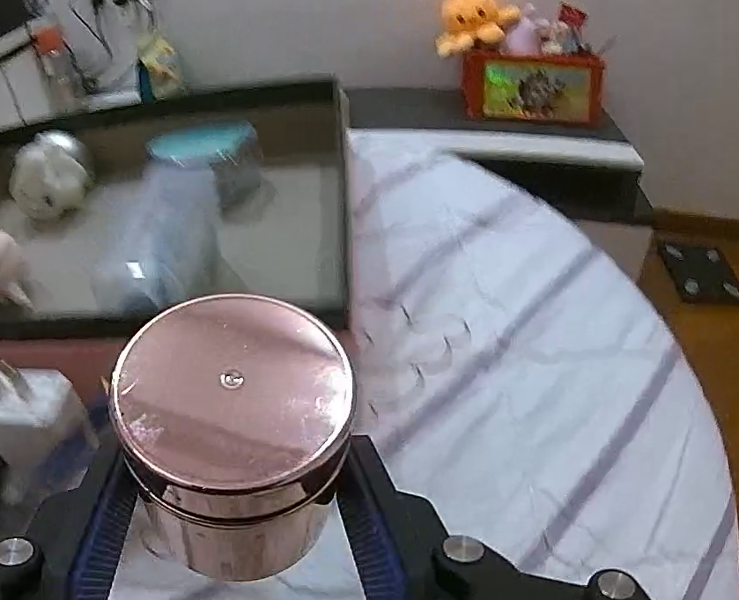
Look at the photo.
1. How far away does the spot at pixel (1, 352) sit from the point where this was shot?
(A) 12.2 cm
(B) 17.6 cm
B
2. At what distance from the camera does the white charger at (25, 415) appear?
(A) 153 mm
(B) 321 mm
A
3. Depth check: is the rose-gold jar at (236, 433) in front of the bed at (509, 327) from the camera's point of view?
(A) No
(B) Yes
B
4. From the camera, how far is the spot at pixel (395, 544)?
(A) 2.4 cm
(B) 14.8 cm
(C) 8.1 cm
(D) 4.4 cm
C
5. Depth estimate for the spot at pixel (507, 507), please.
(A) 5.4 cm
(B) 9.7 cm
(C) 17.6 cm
C
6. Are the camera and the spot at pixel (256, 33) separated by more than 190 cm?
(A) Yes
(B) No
B
